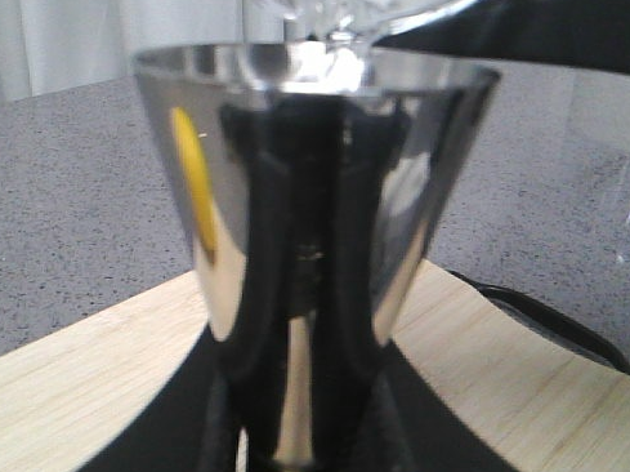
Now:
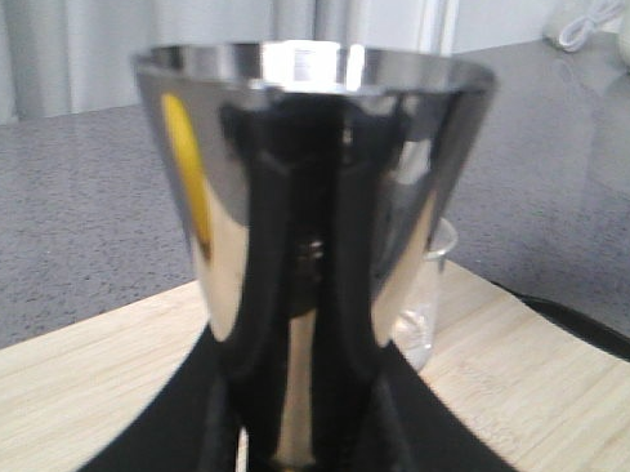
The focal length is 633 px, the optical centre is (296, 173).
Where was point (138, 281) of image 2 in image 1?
[95, 287]
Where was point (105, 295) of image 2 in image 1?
[59, 306]
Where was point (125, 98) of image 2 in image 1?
[87, 77]
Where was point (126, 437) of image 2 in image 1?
on the gripper
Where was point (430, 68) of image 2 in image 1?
moved
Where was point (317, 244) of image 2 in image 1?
moved
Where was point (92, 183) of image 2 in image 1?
[50, 177]
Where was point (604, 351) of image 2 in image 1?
[561, 344]
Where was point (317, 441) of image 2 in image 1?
on the gripper
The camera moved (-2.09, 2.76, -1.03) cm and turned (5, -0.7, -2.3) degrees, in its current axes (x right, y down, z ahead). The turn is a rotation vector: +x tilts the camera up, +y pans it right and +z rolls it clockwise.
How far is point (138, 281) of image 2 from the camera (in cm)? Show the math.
Same point in image 1: (95, 287)
Lens distortion: small
Corrected for the turn = (95, 287) rotated by (-5, 0.7, 2.3) degrees = (94, 336)
Disparity in y = 336 - 281 = 55 px
Pixels from centre = 336 - 173 = 163 px
Depth = (focal length × move down - pixels from centre × move ahead) / disparity = (633 × 2.76 - 163 × (-1.03)) / 55 = (1747.08 - (-167.89)) / 55 = 1914.97 / 55 = 34.8 cm
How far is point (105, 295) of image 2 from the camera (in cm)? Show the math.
Same point in image 1: (59, 306)
Lens distortion: small
Corrected for the turn = (59, 306) rotated by (-5, 0.7, 2.3) degrees = (56, 354)
Disparity in y = 354 - 295 = 59 px
Pixels from centre = 354 - 173 = 181 px
Depth = (focal length × move down - pixels from centre × move ahead) / disparity = (633 × 2.76 - 181 × (-1.03)) / 59 = (1747.08 - (-186.43)) / 59 = 1933.51 / 59 = 32.8 cm
